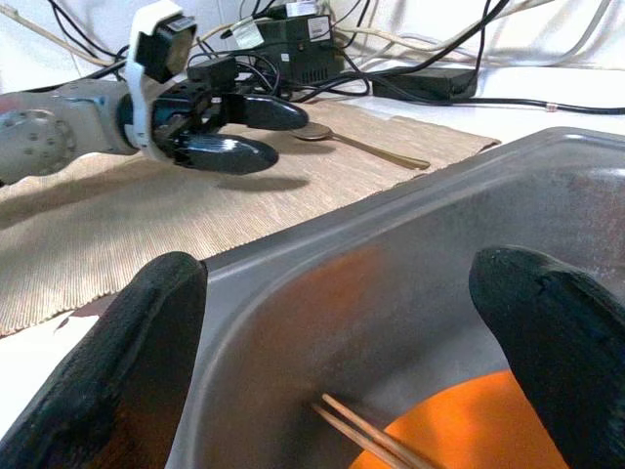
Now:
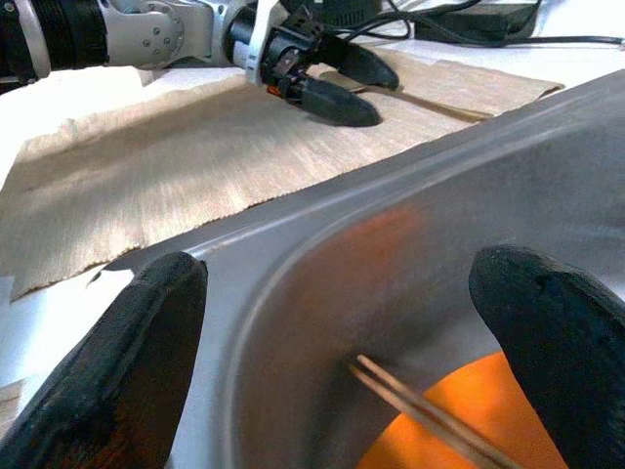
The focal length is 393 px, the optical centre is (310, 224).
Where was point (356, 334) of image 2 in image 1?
[320, 374]
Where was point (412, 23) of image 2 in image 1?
[370, 82]
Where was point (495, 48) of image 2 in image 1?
[444, 106]
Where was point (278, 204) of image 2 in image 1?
[244, 250]
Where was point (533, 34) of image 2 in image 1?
[475, 95]
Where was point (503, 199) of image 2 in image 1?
[452, 243]
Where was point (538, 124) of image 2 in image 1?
[479, 175]
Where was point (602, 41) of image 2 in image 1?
[532, 103]
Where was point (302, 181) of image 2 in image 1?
[267, 228]
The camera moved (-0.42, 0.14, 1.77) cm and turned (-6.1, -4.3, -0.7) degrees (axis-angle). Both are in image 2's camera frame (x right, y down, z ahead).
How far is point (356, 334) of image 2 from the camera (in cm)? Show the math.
In image 1: (320, 374)
Lens distortion: small
Corrected for the turn = (320, 374) rotated by (6.1, 4.3, 0.7) degrees = (347, 329)
Parallax in x = 347 - 356 = -9 px, too small to triangulate
Estimated depth ≈ 24.5 cm
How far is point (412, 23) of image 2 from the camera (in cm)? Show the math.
In image 1: (370, 82)
Lens distortion: small
Corrected for the turn = (370, 82) rotated by (6.1, 4.3, 0.7) degrees = (406, 31)
Parallax in y = 31 - 23 = 8 px, too small to triangulate
Estimated depth ≈ 51.1 cm
